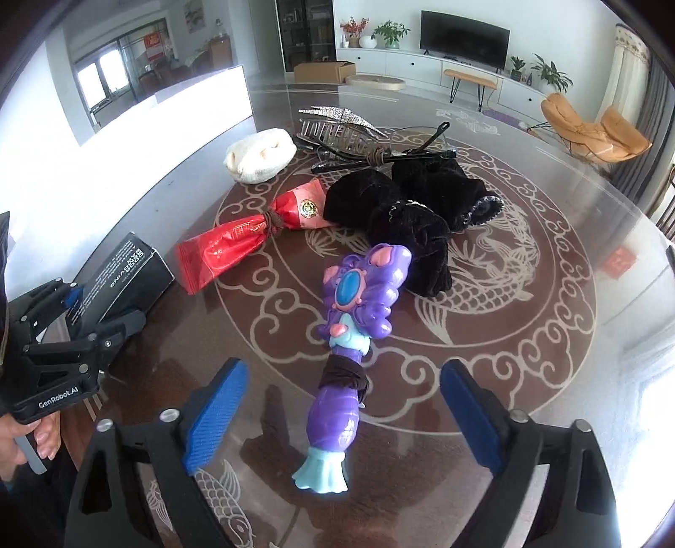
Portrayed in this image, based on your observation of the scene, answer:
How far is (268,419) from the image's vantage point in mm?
123

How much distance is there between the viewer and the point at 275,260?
0.588 feet

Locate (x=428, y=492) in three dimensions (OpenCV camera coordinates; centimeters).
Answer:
(4.4, 10.4, 9.7)

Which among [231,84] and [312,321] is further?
[231,84]

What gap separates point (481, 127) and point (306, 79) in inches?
111.16

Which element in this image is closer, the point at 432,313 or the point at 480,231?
the point at 432,313

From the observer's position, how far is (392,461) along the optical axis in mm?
109

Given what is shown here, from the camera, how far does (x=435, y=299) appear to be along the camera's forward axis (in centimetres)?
15.7

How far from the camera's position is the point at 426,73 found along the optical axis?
1794mm

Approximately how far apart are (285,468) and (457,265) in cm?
16.7

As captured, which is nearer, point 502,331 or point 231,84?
point 502,331

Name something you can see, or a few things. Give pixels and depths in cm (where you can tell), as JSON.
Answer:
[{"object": "silver hair comb", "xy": [338, 127], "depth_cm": 21.2}, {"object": "cream knit hat", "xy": [260, 156], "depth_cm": 19.5}, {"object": "round patterned glass table", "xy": [527, 380]}, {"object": "black velvet cloth", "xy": [414, 211], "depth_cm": 13.9}, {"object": "red foil packet", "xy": [235, 240], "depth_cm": 16.1}]

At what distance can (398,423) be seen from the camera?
0.120 metres

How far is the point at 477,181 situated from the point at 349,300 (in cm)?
11.5

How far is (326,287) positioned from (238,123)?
1.252 ft

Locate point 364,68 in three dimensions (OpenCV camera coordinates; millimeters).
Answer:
(243, -2406, 2053)

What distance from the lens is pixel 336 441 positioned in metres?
0.095

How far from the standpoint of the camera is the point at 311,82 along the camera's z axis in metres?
2.169
